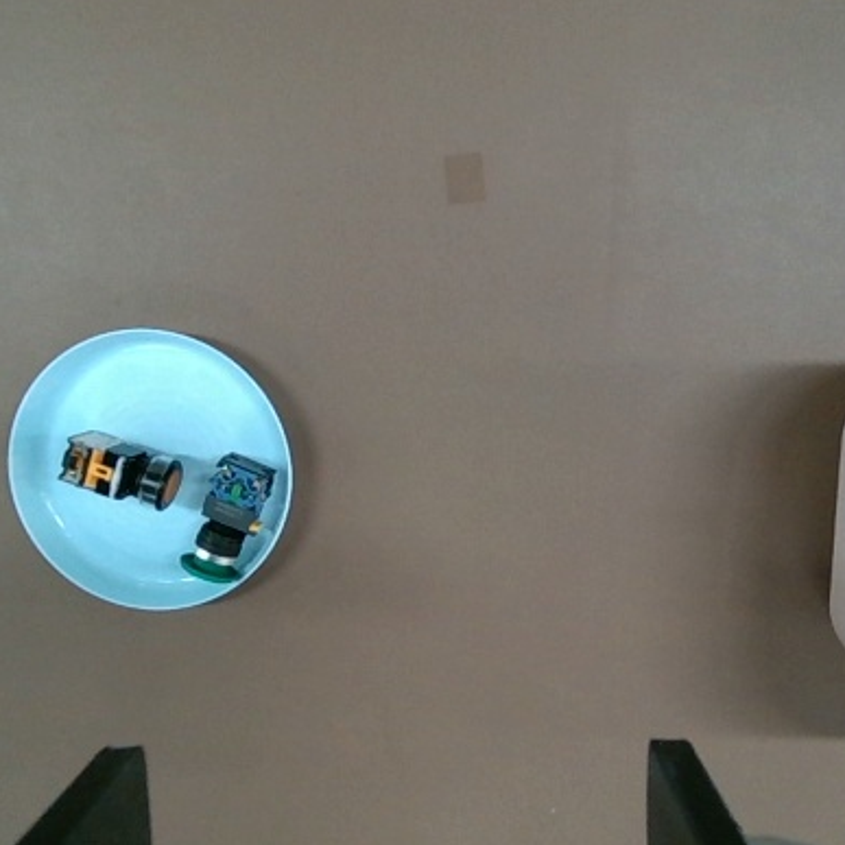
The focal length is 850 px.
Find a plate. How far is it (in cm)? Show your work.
Location: (127, 394)
Edge pixels: (7, 469), (291, 469)
Apparent span = 291 - 7 = 284 px
True span ≈ 18.5 cm
Depth = focal length × true span / apparent span = 850 × 18.5 / 284 = 55.4 cm
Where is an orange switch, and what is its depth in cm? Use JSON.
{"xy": [108, 472], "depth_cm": 52.5}
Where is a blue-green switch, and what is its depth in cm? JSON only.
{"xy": [232, 507], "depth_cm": 53.4}
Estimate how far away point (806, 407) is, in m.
0.55
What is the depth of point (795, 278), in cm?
53.4
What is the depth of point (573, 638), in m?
0.57
